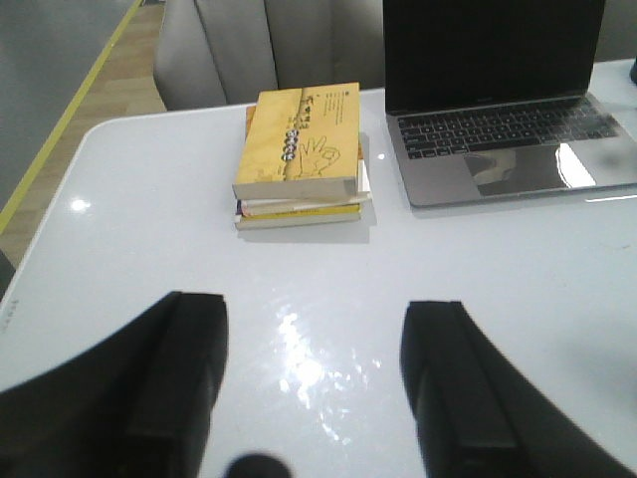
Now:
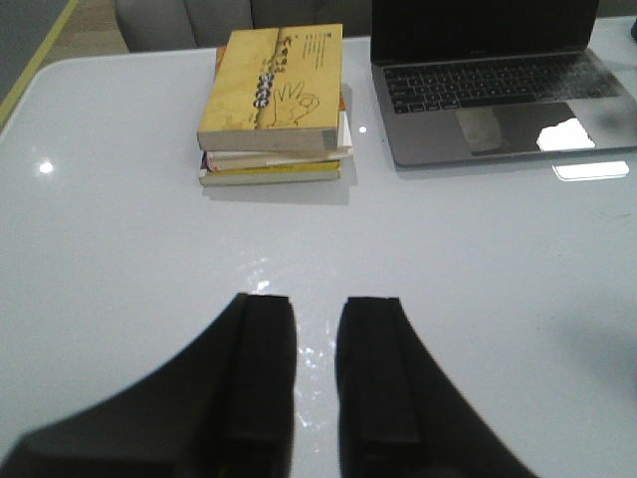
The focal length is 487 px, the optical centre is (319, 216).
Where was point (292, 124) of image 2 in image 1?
[316, 175]
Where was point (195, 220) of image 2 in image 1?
[232, 261]
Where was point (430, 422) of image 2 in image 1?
on the gripper
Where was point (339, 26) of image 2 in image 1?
[356, 84]
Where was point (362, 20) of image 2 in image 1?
[376, 72]
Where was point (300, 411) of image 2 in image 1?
[332, 426]
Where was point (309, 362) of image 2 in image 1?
[337, 385]
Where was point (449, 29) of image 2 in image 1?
[456, 80]
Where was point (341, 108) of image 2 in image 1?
[360, 157]
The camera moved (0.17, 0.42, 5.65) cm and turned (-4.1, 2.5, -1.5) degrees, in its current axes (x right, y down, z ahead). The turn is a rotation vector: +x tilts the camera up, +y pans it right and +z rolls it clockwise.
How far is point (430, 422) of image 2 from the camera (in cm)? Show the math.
Same point in image 1: it moves with the camera, so can't triangulate
Depth by eye ≈ 7.5 cm
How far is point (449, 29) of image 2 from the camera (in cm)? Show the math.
Same point in image 1: (456, 80)
Lens distortion: small
Corrected for the turn = (456, 80) rotated by (4.1, -2.5, 1.5) degrees = (440, 47)
Shift in y = 47 - 29 = 18 px
Pixels from centre = 47 - 216 = -169 px
Depth = (focal length × move down - pixels from centre × move ahead) / shift = (487 × 0.42 - (-169) × 5.65) / 18 = (204.54 - (-954.85)) / 18 = 1159.39 / 18 = 64.4 cm
